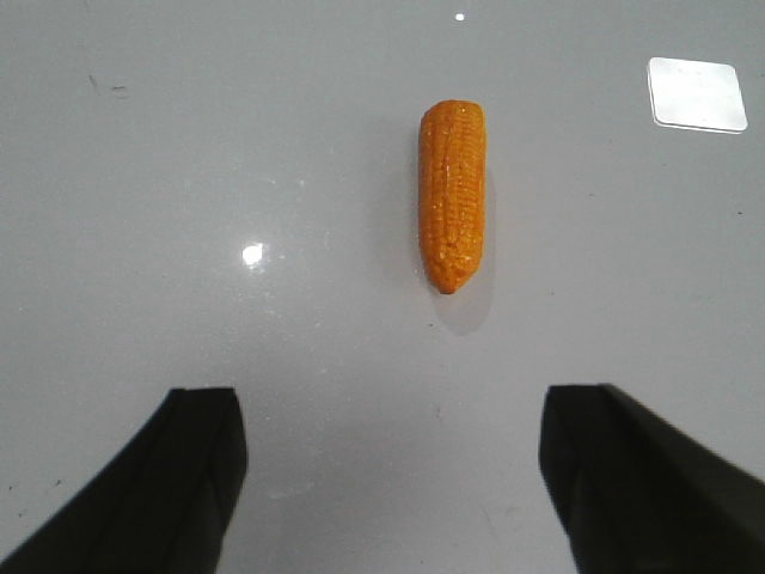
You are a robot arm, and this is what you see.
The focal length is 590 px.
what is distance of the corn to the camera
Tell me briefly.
14.6 inches, roughly.
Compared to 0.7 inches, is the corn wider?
yes
